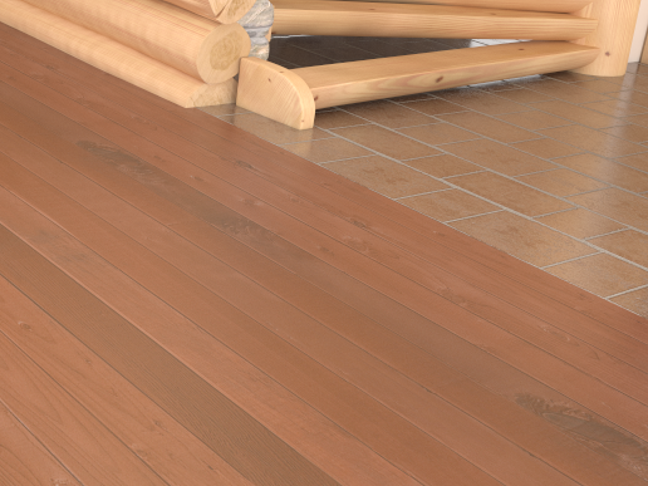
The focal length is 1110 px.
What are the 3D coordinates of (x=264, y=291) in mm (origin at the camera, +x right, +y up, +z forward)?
(-212, -174, 3945)

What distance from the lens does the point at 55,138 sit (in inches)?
206

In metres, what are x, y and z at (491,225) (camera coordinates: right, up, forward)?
(0.72, 0.08, 4.91)

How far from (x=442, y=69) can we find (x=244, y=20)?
1.34 meters

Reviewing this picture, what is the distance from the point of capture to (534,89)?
744 centimetres

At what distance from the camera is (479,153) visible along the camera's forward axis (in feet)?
19.4

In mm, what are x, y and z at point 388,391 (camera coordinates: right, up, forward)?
(193, -449, 3408)

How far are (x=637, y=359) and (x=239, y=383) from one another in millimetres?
1408

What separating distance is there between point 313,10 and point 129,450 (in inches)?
163

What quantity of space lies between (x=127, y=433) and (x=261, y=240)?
1.54 metres

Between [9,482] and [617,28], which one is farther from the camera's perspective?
[617,28]

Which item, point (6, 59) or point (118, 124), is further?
point (6, 59)

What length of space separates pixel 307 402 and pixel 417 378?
0.42 m

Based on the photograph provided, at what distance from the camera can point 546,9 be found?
7.90m

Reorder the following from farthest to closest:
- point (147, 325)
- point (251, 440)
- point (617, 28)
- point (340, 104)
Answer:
point (617, 28) > point (340, 104) > point (147, 325) > point (251, 440)

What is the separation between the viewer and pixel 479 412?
3368 millimetres

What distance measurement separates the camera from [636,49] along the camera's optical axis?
8.68 meters

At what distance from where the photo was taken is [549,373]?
3673mm

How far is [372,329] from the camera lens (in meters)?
3.79

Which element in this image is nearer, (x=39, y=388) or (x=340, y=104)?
(x=39, y=388)

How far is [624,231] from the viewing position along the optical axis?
5.06m

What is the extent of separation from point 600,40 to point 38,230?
16.6 feet

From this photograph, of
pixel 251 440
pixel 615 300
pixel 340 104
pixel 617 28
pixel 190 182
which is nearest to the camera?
pixel 251 440
